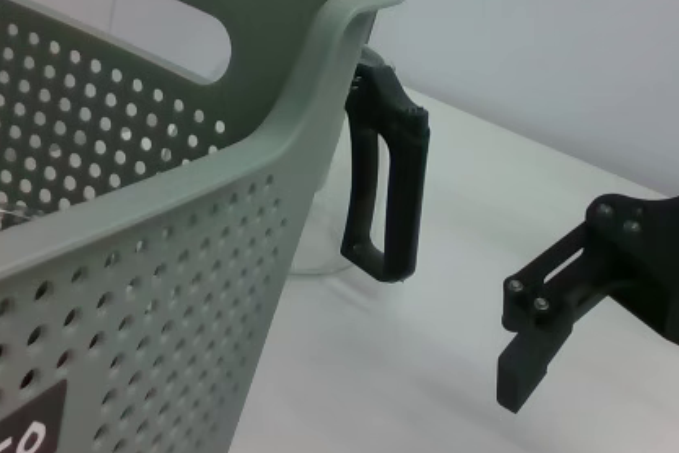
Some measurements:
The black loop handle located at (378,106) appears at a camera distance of 49.1 cm.
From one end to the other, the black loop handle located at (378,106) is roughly 11.0 cm.
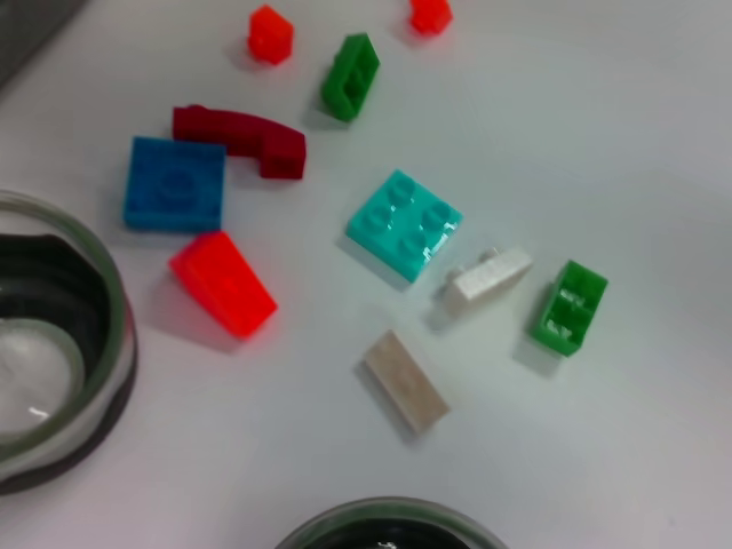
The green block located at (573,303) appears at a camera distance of 25.0 cm.
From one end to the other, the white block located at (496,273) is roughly 3.4 cm.
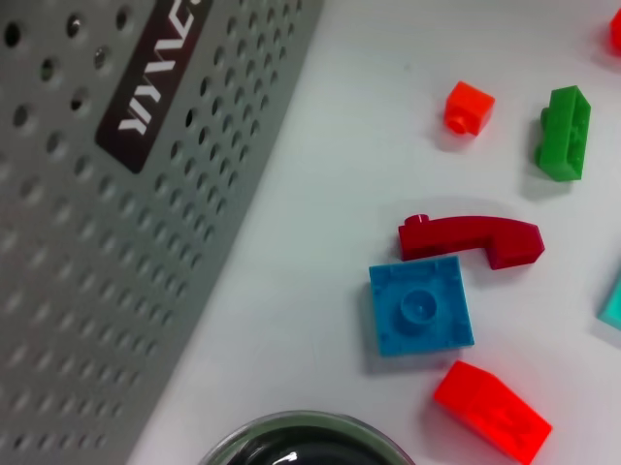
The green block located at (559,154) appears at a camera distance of 21.7 cm.
